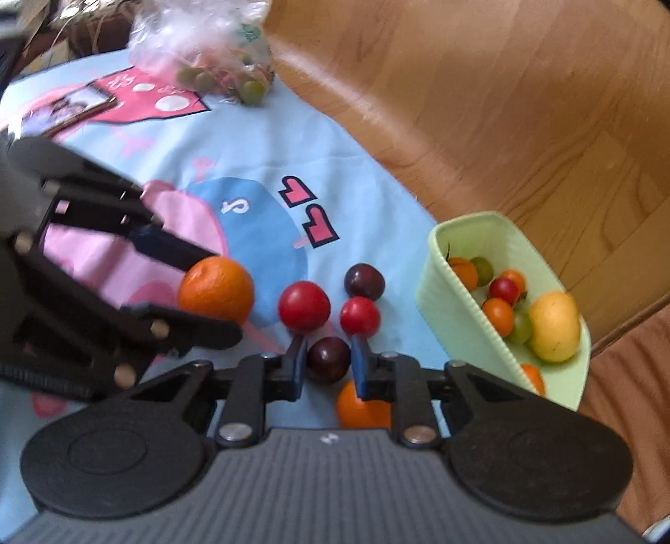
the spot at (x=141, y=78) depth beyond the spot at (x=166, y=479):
10.0 inches
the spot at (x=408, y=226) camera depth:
11.2 inches
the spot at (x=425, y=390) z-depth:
3.0 inches
